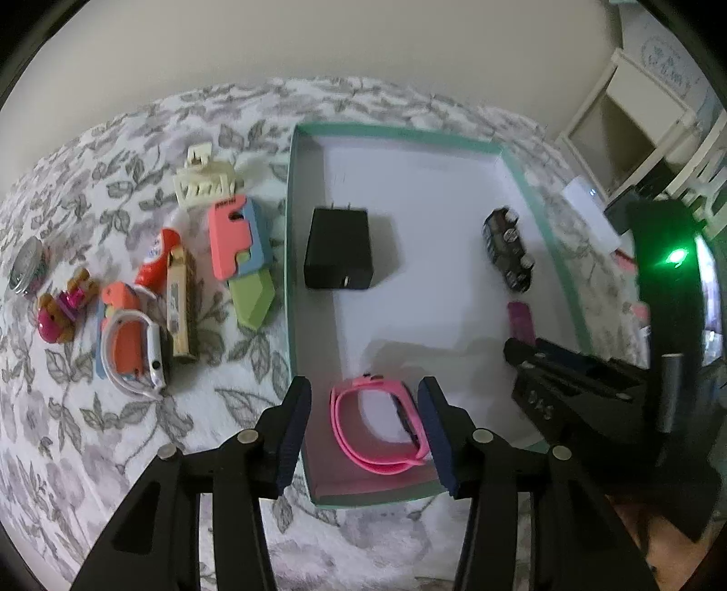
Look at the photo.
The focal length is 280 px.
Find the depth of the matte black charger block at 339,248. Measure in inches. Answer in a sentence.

The camera sees the matte black charger block at 339,248 at a depth of 6.7 in.

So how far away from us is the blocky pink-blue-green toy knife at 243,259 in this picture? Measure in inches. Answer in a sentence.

The blocky pink-blue-green toy knife at 243,259 is at a depth of 6.8 in.

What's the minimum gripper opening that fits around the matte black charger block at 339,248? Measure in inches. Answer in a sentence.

The width of the matte black charger block at 339,248 is 1.6 in.

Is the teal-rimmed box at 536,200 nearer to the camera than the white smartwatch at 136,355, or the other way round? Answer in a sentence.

In the depth comparison of the white smartwatch at 136,355 and the teal-rimmed box at 536,200, the closer one is the white smartwatch.

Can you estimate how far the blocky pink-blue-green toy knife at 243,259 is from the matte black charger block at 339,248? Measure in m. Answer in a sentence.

Between the matte black charger block at 339,248 and the blocky pink-blue-green toy knife at 243,259, the distance is 0.065 m.

